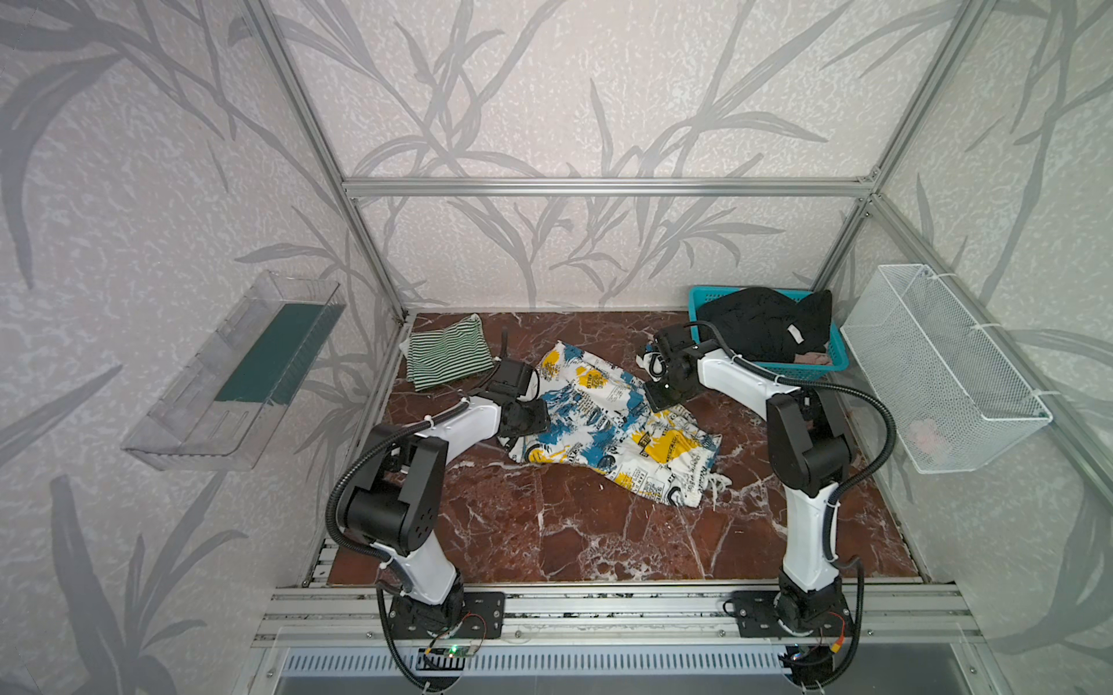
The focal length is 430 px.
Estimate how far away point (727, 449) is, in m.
0.968
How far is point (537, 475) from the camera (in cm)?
92.4
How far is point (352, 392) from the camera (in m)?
1.046
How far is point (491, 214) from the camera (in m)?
1.043
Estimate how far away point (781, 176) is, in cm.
97.7
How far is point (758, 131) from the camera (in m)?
0.904
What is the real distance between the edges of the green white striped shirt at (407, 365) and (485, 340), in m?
0.203
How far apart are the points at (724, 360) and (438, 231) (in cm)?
77.9
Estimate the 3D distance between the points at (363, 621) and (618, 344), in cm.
80.8
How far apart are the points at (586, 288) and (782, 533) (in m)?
0.769
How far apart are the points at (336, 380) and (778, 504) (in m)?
1.009
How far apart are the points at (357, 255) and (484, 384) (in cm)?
57.0
